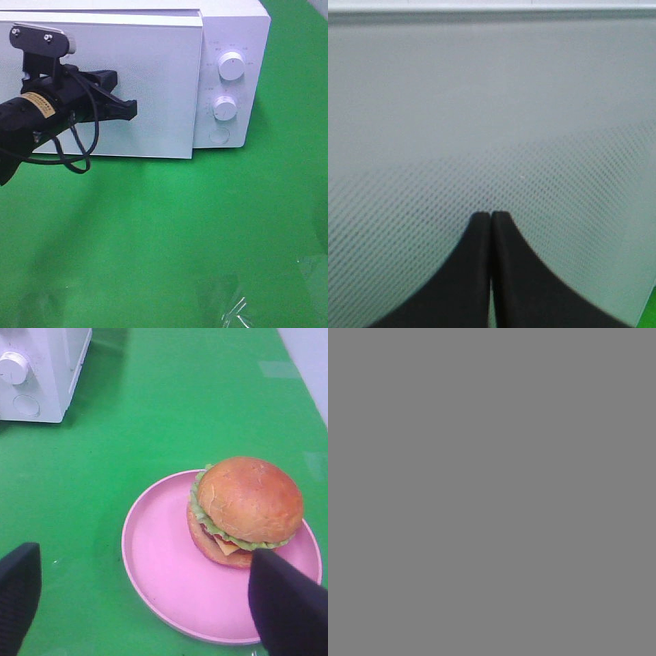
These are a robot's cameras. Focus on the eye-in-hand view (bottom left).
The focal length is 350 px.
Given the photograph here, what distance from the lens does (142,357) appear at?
0.647 meters

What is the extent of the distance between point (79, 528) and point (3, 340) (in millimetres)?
240

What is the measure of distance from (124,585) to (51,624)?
0.256ft

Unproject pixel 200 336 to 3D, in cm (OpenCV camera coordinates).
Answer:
(7.4, -31.2, 70.6)

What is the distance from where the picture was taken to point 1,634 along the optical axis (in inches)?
3.43

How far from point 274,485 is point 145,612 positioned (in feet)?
0.577

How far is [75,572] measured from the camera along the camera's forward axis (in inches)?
14.79

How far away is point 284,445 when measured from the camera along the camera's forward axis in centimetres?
52.2

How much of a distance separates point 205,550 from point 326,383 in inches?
22.70

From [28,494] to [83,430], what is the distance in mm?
133

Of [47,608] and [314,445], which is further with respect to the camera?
[314,445]

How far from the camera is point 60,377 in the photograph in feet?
1.542

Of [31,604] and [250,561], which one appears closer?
[31,604]

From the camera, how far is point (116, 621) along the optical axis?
1.142 feet

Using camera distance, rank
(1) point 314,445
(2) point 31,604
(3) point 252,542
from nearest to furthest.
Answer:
(2) point 31,604, (3) point 252,542, (1) point 314,445

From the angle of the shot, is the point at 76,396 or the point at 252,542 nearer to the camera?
the point at 252,542

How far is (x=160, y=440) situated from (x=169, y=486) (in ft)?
0.336

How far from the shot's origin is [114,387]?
1.922 feet

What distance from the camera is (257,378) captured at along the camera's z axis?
0.627 metres

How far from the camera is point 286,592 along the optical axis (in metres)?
0.097

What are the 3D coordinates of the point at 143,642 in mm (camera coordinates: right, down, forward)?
(-20, 141, 338)

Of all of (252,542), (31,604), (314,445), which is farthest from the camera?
(314,445)

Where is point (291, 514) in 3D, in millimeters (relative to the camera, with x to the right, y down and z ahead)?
(120, 21, 341)
